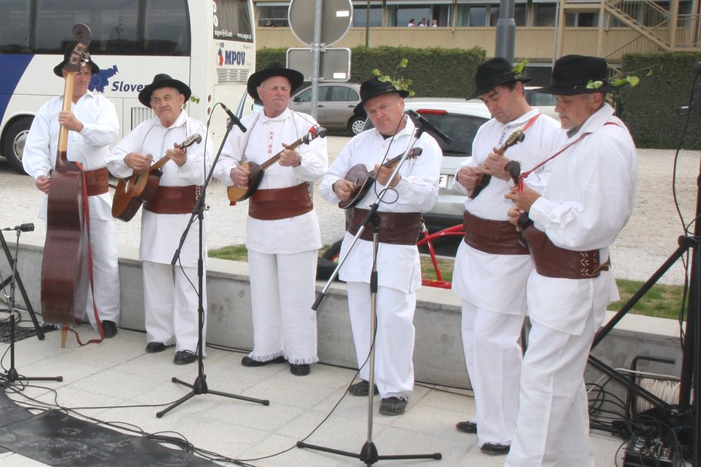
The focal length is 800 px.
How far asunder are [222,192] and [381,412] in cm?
869

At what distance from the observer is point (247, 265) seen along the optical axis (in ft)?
19.1

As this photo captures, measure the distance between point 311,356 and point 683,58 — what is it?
20005 millimetres

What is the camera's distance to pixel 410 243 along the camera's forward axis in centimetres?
454

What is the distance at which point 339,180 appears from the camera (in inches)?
179

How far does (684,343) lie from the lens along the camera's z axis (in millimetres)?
3771

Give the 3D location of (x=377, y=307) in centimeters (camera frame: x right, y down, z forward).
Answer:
(16, 42, 458)

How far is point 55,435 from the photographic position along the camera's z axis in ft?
13.6

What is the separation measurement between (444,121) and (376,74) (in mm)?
3202

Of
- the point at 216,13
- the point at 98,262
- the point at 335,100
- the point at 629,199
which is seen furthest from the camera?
the point at 335,100

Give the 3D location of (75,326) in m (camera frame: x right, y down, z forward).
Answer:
(-1.90, 0.65, 5.56)

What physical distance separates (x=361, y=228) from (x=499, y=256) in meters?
0.73

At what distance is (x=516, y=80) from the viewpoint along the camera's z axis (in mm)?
3947

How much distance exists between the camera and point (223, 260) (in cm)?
605

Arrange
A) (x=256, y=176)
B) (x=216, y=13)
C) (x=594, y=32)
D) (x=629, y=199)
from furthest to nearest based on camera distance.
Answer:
(x=594, y=32)
(x=216, y=13)
(x=256, y=176)
(x=629, y=199)

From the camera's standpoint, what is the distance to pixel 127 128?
44.5ft

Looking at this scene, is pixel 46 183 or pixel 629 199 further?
pixel 46 183

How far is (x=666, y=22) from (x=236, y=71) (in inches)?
778

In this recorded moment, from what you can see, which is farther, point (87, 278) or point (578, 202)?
point (87, 278)

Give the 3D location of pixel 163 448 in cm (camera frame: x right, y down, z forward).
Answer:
(-94, 108, 403)

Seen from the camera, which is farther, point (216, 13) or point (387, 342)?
point (216, 13)

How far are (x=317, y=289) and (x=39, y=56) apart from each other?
10795 millimetres

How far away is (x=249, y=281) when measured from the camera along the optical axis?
5.54 m
